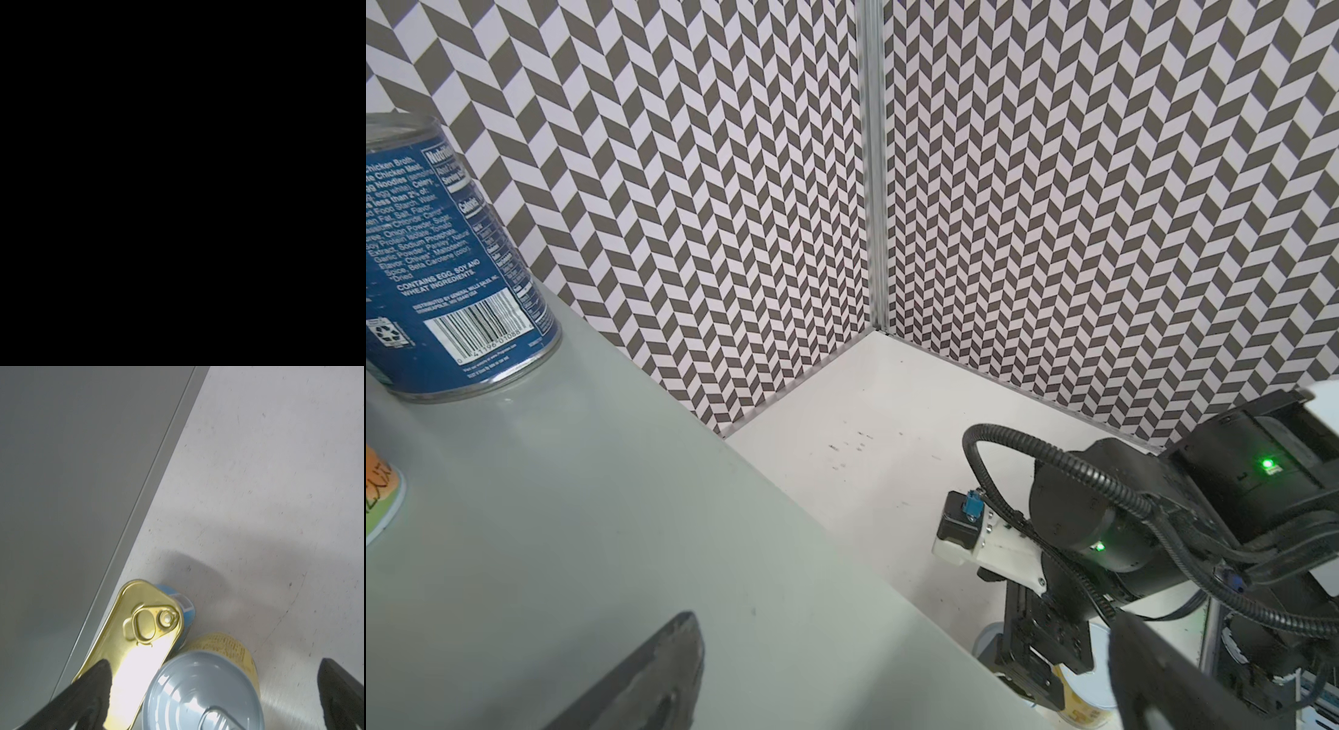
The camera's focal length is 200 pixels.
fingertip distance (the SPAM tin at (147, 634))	6.7 cm.
